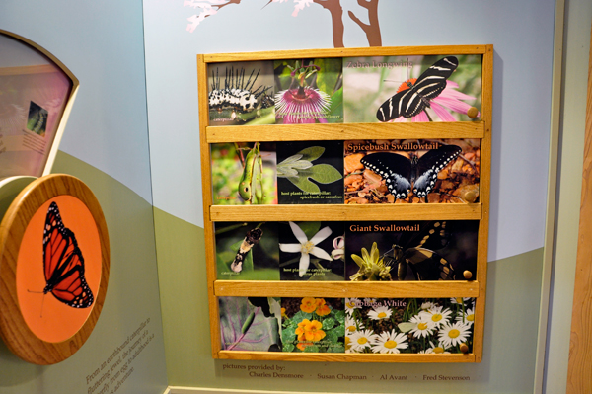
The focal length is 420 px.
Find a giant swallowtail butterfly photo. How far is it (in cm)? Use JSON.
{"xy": [412, 250], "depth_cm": 128.1}
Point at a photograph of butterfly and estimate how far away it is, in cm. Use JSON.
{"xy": [412, 88], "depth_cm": 122.4}
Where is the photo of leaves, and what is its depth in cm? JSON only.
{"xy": [310, 172], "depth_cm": 127.3}
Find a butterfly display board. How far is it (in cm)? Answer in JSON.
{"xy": [348, 202], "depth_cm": 127.3}
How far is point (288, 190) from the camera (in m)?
1.284
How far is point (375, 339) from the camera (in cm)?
132.8
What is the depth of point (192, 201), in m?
1.330
